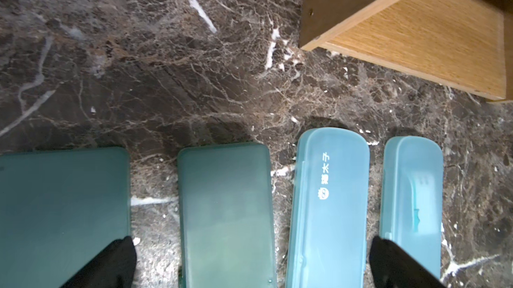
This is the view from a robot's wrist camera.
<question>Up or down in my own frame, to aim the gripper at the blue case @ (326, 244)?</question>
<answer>Down</answer>
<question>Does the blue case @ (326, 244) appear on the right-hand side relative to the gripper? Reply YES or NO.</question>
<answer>YES</answer>
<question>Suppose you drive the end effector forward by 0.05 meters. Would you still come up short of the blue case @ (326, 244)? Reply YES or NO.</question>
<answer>YES</answer>
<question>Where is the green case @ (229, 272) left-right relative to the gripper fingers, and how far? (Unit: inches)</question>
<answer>0.8 inches left</answer>
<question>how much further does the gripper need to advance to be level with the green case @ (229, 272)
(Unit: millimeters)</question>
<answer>About 39 millimeters</answer>
